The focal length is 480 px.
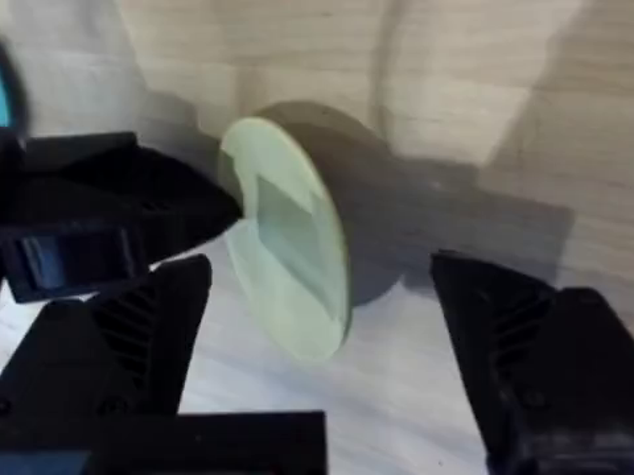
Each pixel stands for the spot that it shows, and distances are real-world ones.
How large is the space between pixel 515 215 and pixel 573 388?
0.318ft

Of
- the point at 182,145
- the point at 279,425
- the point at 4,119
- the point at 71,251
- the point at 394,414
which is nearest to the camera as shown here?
the point at 279,425

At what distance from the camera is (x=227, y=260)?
288mm

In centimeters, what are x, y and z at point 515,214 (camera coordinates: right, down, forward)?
(8.1, -0.9, 19.6)

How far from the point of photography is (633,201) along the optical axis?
0.174 meters

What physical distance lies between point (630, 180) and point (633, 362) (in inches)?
3.21

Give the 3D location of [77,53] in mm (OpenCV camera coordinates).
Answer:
(-133, -102, 266)

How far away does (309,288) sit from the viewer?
218 millimetres

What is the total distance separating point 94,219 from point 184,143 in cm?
8.4

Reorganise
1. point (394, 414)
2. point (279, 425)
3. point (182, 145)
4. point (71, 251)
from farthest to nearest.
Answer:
point (394, 414) → point (182, 145) → point (71, 251) → point (279, 425)

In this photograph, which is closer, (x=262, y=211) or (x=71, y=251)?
(x=71, y=251)

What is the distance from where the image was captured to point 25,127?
0.320m

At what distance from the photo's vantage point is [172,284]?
16.7 cm

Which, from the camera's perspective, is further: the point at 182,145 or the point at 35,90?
the point at 35,90

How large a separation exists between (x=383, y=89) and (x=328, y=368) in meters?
0.172

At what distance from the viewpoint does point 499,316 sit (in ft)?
0.480

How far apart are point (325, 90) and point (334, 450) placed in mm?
240

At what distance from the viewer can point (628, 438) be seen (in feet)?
0.331

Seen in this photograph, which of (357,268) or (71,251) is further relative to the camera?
(357,268)

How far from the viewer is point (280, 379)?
1.050 feet

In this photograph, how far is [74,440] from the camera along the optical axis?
0.099 metres

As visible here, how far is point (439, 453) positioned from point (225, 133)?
0.217 metres

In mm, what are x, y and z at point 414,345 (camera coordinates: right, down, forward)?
(51, 56, 254)
